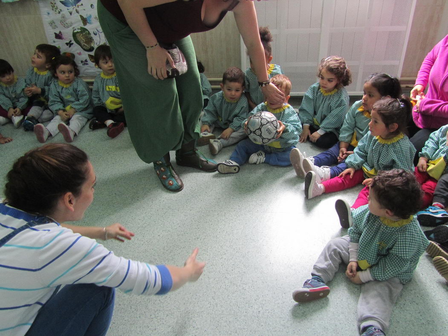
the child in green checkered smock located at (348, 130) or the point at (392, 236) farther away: the child in green checkered smock located at (348, 130)
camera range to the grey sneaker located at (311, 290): 176.9 cm
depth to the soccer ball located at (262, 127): 250.0 cm
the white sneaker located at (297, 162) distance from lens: 244.1 cm
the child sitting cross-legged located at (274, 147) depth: 267.6 cm
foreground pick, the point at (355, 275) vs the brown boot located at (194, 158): the point at (355, 275)
